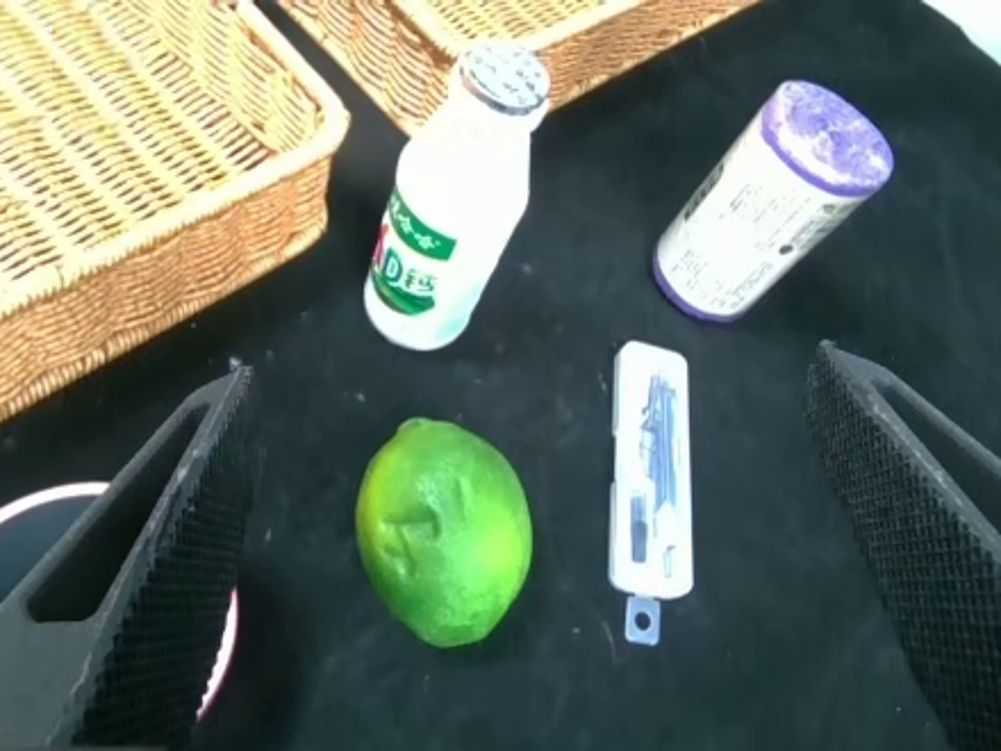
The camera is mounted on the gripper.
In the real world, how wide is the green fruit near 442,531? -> Just about 7.2cm.
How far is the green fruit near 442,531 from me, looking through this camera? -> It's 25.3cm away.
